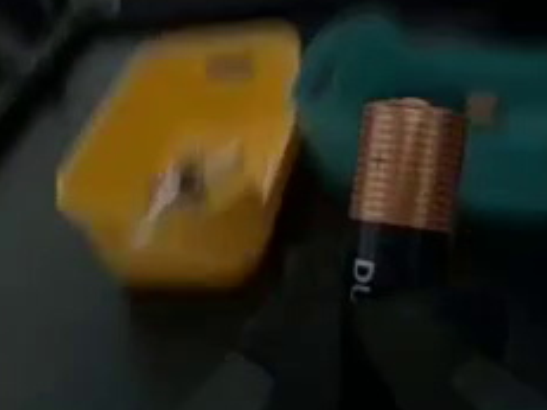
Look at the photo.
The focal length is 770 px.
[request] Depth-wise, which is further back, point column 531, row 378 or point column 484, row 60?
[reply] point column 484, row 60
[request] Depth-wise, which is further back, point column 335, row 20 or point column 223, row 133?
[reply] point column 335, row 20
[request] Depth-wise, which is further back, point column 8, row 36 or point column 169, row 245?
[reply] point column 8, row 36
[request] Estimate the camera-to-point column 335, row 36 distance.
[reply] 0.434 m
